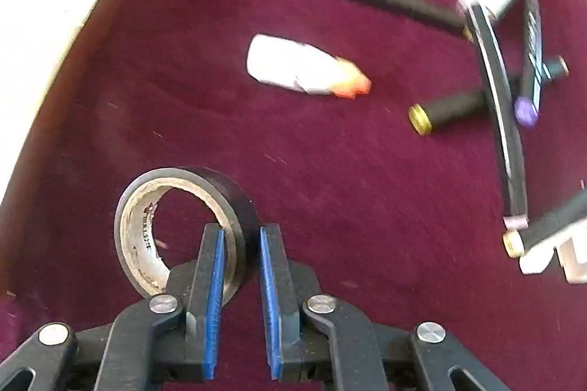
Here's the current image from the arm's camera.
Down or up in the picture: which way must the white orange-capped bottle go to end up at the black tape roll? down
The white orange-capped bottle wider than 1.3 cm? yep
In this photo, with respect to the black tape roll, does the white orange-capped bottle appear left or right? right
